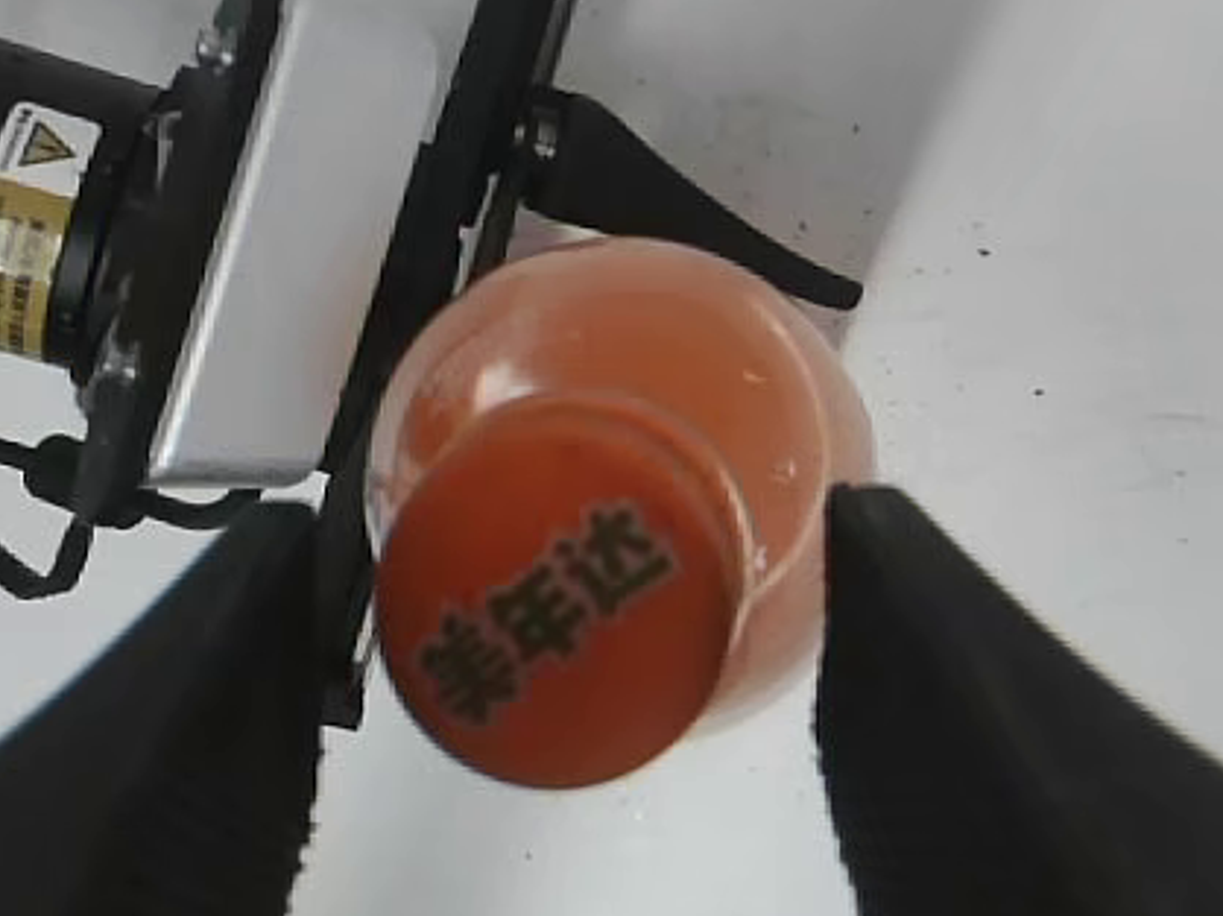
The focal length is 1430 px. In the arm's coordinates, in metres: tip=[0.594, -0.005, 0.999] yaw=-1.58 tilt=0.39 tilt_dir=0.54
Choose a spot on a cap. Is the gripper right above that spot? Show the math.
Cap: at (557, 592)
Going straight down, the gripper lands at: (572, 600)
Offset right in the image ≈ 0.002 m
Offset up in the image ≈ 0.004 m
Image right, in the arm's axes = (cos(yaw), sin(yaw)) = (cos(-1.58), sin(-1.58)) = (-0.009, -1.000)
Image up, in the arm's axes = (-sin(yaw), cos(yaw)) = (1.000, -0.009)
Move = offset right × image right + offset up × image up = 0.002 × (-0.009, -1.000) + 0.004 × (1.000, -0.009) = (0.004, -0.002) m
Target = tip + move = (0.594, -0.005) + (0.004, -0.002) = (0.598, -0.007) m
Distance to move = √(0.004² + (-0.002)²) = 0.004 m
Lined up (within 0.02 m)? 0.004 < 0.02, so yes
